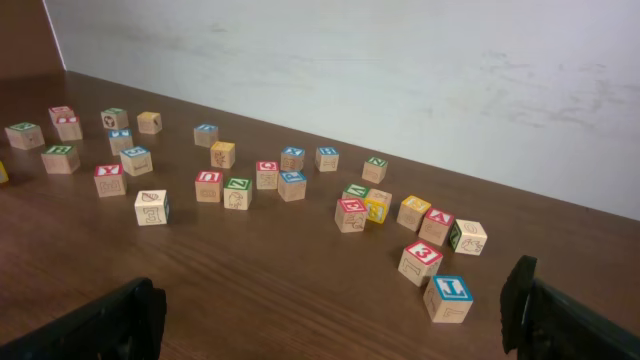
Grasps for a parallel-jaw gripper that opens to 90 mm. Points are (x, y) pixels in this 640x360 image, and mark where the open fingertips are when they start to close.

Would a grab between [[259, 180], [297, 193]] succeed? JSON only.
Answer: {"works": false, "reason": "too_narrow"}

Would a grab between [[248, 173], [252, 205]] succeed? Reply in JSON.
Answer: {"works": false, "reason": "slips"}

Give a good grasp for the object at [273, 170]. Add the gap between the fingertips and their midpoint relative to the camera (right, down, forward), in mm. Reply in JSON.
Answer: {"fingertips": [[252, 177], [306, 196]], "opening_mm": 90, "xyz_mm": [-55, 11, 466]}

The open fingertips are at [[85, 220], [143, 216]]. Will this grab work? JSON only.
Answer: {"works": false, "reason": "finger_hits_object"}

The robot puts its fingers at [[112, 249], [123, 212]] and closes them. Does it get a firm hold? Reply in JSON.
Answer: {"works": false, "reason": "misses"}

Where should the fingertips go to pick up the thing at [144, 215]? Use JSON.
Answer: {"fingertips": [[129, 215], [178, 213]]}

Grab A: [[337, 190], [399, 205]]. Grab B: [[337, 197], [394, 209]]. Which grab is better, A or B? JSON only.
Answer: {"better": "B", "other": "slips"}

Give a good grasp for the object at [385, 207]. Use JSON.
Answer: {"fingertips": [[330, 209], [393, 223]]}

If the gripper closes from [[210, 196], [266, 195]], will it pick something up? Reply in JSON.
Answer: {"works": false, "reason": "blocked"}

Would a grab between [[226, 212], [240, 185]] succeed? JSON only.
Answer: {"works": true}

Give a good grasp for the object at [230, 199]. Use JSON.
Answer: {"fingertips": [[212, 210], [264, 191]]}

